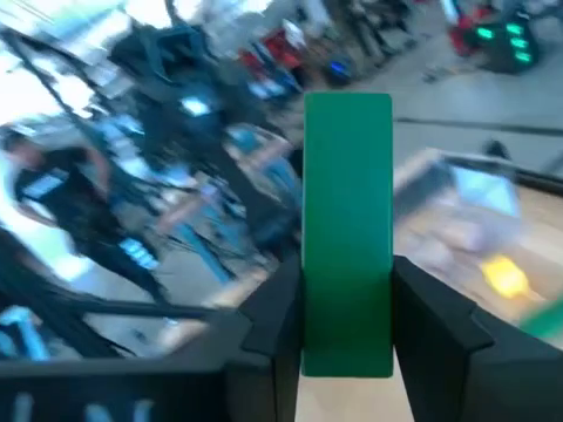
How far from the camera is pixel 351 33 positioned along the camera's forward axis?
5.157 meters

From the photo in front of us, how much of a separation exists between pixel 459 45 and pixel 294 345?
4661mm

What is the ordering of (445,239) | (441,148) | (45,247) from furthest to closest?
(45,247)
(441,148)
(445,239)

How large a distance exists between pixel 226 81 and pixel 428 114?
341.0cm

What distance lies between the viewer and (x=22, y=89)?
3989 mm

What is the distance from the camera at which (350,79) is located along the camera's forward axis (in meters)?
5.399

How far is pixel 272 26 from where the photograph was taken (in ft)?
15.842

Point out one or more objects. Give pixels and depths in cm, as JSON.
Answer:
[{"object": "green block", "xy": [346, 201], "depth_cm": 9.6}]

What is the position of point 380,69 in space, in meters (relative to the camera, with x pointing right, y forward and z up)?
(1.459, 5.413, 2.074)

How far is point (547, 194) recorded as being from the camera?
1.682 ft

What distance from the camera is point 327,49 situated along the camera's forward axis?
5.201 metres

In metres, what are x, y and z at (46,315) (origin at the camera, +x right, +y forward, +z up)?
(-0.363, 0.615, -0.163)

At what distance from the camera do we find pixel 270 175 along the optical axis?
2.065 metres

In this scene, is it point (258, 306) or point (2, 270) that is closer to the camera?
point (258, 306)

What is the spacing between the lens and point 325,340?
0.094m

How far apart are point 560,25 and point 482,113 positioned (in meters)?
1.344

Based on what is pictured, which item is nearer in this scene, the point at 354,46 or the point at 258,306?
the point at 258,306

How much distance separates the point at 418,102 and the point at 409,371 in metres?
4.188
